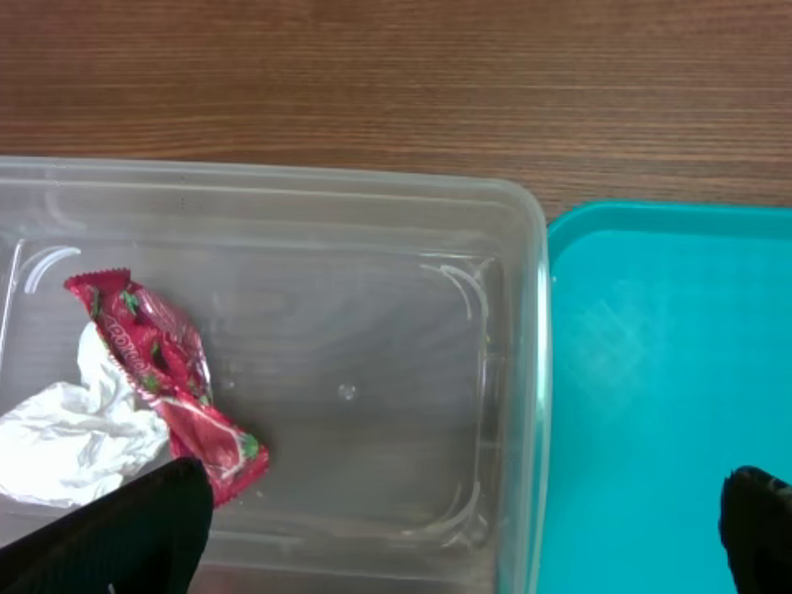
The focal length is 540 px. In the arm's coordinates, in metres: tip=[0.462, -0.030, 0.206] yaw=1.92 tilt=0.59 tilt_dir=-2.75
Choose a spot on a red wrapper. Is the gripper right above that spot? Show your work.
Red wrapper: at (149, 332)
Going straight down, the gripper lands at: (476, 409)
Gap right in the image ≈ -0.166 m
Gap up in the image ≈ 0.038 m
Image right, in the arm's axes = (cos(yaw), sin(yaw)) = (cos(1.92), sin(1.92)) = (-0.342, 0.940)
Image up, in the arm's axes = (-sin(yaw), cos(yaw)) = (-0.940, -0.342)
Move = gap right × image right + gap up × image up = -0.166 × (-0.342, 0.940) + 0.038 × (-0.940, -0.342) = (0.021, -0.169) m
Target = tip + move = (0.462, -0.030) + (0.021, -0.169) = (0.483, -0.199) m
Length of the move = √(0.021² + (-0.169)²) = 0.170 m
Lined up (within 0.02 m)? 0.170 ≥ 0.02, so no
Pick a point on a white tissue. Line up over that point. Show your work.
White tissue: at (58, 452)
Going straight down, the gripper lands at: (476, 409)
Gap right in the image ≈ -0.196 m
Gap up in the image ≈ -0.020 m
Image right, in the arm's axes = (cos(yaw), sin(yaw)) = (cos(1.92), sin(1.92)) = (-0.342, 0.940)
Image up, in the arm's axes = (-sin(yaw), cos(yaw)) = (-0.940, -0.342)
Move = gap right × image right + gap up × image up = -0.196 × (-0.342, 0.940) + (-0.020) × (-0.940, -0.342) = (0.086, -0.177) m
Target = tip + move = (0.462, -0.030) + (0.086, -0.177) = (0.548, -0.207) m
Length of the move = √(0.086² + (-0.177)²) = 0.197 m
Already lined up (within 0.02 m)? 0.197 ≥ 0.02, so no
